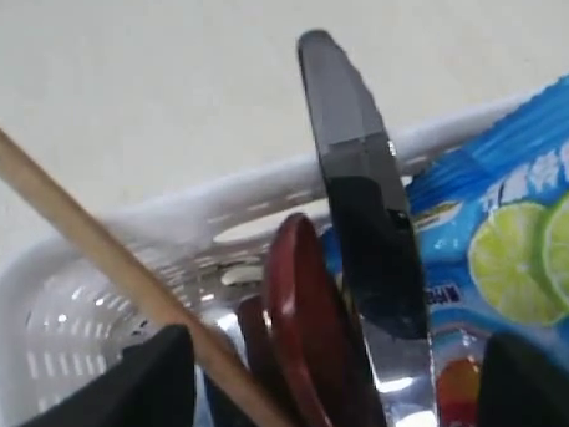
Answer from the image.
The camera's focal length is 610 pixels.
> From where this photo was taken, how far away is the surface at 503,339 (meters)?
about 0.111 meters
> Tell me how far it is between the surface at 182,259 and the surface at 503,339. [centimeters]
about 7.8 centimeters
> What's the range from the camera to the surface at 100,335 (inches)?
about 6.2 inches
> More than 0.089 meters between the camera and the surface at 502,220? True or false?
true
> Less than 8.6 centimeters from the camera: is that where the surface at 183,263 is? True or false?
false
